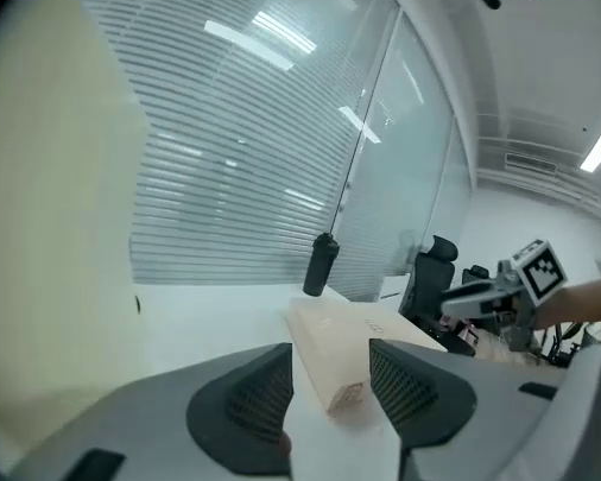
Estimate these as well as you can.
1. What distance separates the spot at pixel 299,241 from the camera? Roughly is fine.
The camera is 63 centimetres from the spot at pixel 299,241.
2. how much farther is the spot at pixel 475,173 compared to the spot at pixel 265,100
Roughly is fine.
It's 170 centimetres farther away.
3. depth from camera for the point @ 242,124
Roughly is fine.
Somewhere near 43 centimetres.
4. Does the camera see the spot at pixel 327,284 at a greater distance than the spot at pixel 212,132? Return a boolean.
true
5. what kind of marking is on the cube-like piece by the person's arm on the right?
a black and white square marker
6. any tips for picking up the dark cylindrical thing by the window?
grip it around the middle of its body and keep it upright so it doesn't tip over.
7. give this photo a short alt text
gripper reaching toward a box in an office
